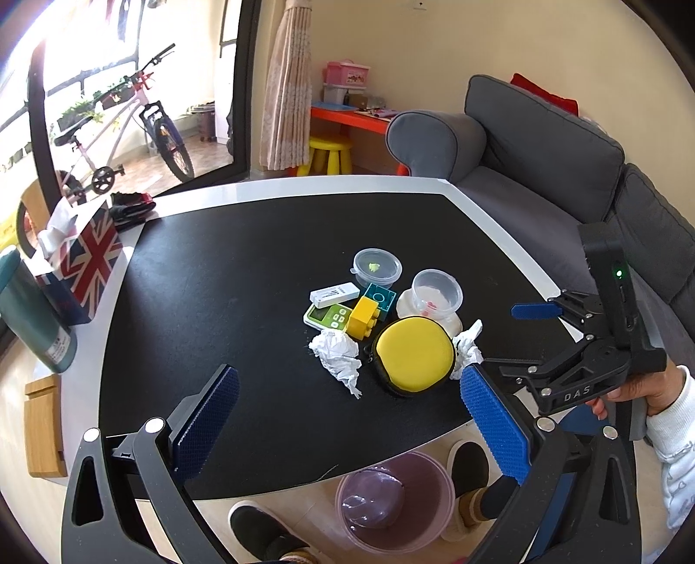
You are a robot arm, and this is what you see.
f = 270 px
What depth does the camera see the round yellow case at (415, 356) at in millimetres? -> about 230 mm
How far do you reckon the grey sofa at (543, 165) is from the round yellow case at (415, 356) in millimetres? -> about 1113 mm
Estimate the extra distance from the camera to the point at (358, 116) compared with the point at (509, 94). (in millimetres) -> about 347 mm
